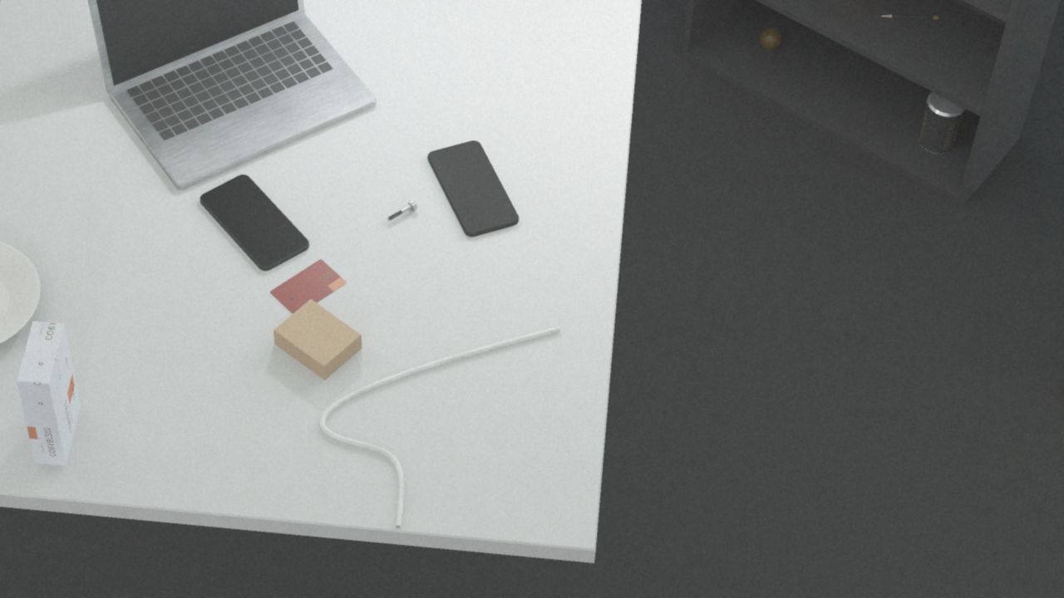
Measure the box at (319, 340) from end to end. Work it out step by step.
True span ~ 9.4 cm
Edges: (288, 318), (347, 360)
Span in pixels = sqrt((347 - 288)**2 + (360 - 318)**2) = 72 px
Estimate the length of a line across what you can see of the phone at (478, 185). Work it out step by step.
True span ~ 7.7 cm
Edges: (448, 200), (497, 176)
Span in pixels = sqrt((497 - 448)**2 + (200 - 176)**2) = 55 px
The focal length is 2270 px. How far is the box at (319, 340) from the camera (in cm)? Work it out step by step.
Depth = focal length * true span / span in pixels = 2270 * 9.4 / 72 = 296.4 cm
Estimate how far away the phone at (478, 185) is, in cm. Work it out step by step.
Depth = focal length * true span / span in pixels = 2270 * 7.7 / 55 = 317.8 cm
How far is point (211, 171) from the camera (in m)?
3.039
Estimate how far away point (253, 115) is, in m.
3.107
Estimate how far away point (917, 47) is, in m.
4.187
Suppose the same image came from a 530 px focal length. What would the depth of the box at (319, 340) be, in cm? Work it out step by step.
Depth = focal length * true span / span in pixels = 530 * 9.4 / 72 = 69.2 cm
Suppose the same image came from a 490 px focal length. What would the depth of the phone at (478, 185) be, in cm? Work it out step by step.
Depth = focal length * true span / span in pixels = 490 * 7.7 / 55 = 68.6 cm
